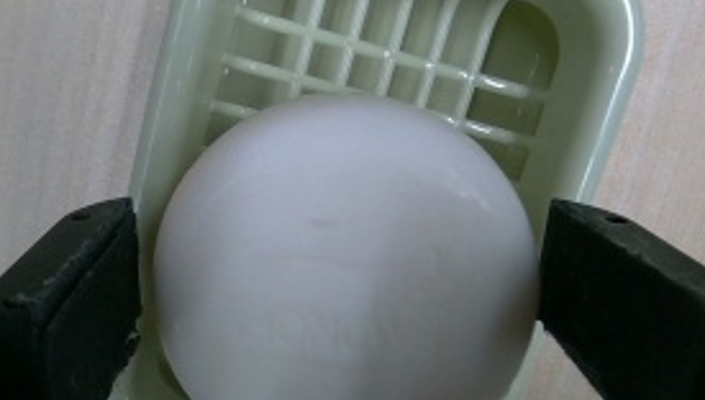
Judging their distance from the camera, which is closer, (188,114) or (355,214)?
(355,214)

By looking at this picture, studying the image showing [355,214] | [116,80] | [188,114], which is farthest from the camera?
[116,80]

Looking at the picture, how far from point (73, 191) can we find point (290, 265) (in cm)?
8.6

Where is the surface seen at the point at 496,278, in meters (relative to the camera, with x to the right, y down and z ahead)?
(0.019, 0.010, 0.076)

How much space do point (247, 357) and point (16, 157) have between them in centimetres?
9.2

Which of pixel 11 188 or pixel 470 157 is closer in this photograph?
pixel 470 157

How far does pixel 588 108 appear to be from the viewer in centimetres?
10.6

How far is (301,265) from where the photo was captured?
7.3cm

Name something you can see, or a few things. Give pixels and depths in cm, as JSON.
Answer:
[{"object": "smooth white ball", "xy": [342, 285], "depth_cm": 7.3}, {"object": "small pale green dish", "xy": [601, 32], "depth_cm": 10.4}]

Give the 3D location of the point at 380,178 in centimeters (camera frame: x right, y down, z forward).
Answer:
(0.3, -0.3, 7.3)

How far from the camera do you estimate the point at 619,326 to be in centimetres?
8.1

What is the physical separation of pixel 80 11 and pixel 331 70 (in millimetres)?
61

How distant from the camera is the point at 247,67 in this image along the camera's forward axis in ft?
0.375

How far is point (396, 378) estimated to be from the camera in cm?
7.7

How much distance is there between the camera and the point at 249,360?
0.246ft

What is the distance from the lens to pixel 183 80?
9.8 centimetres

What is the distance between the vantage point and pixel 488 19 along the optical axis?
0.378 ft
